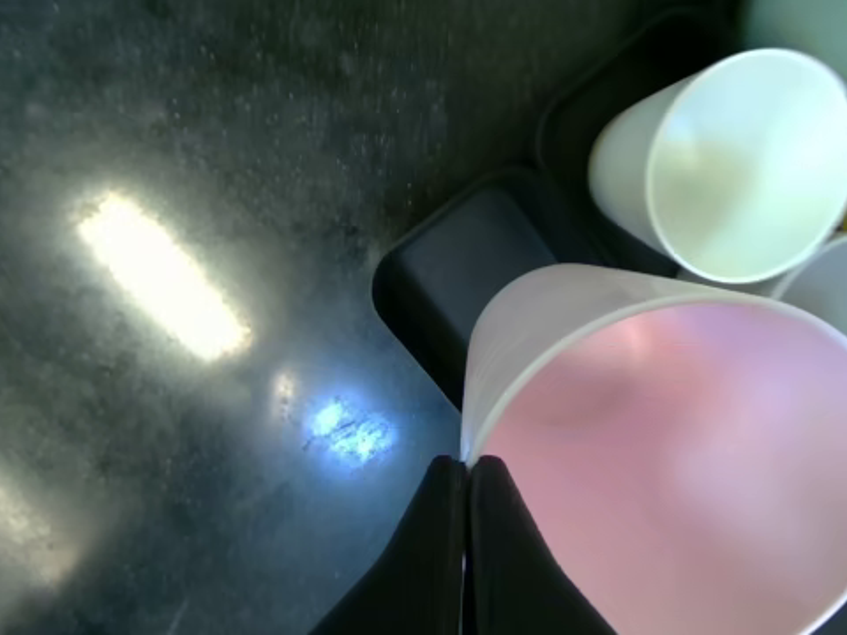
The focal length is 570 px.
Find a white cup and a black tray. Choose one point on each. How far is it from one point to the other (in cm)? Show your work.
White cup: pixel (708, 214), depth ~ 22.7 cm
Black tray: pixel (502, 231), depth ~ 27.5 cm
Gap in the image plane ~ 7.7 cm
Depth gap = 27.5 - 22.7 = 4.8 cm
Total distance = sqrt(gap in the image plane**2 + depth gap**2) = sqrt(7.7**2 + 4.8**2) = 9.1 cm
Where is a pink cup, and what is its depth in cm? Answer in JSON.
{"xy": [689, 429], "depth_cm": 15.2}
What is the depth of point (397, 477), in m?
0.294
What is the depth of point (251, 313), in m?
0.266
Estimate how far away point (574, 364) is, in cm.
17.5
